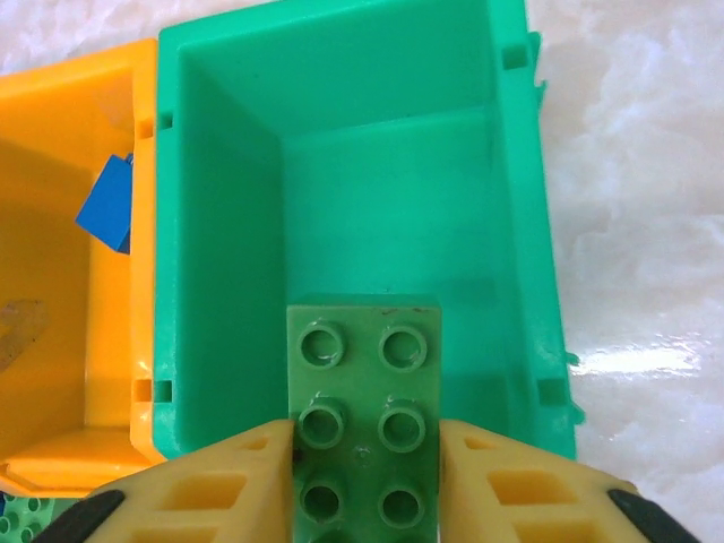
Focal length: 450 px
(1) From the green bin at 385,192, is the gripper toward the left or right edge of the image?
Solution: left
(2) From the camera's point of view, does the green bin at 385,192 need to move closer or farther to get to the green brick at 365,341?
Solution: closer
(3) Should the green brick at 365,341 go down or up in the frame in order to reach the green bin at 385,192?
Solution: up
